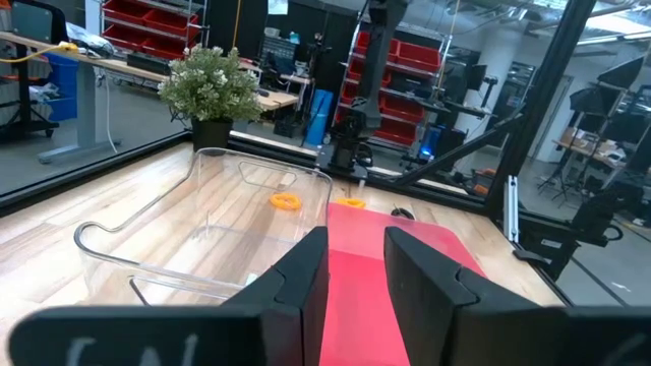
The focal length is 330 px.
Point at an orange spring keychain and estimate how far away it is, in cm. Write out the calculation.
Position in the image: (286, 201)
Edge pixels: (271, 201), (300, 201)
Apparent size = 300 - 271 = 29 px
Physical size ≈ 5.3 cm
Distance = focal length · physical size / apparent size = 330 · 5.3 / 29 = 60.3 cm
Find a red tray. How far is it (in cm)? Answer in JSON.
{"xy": [168, 21], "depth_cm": 362.4}
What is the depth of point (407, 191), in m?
0.816
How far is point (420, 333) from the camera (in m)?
0.076
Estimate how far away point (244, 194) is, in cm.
56.8
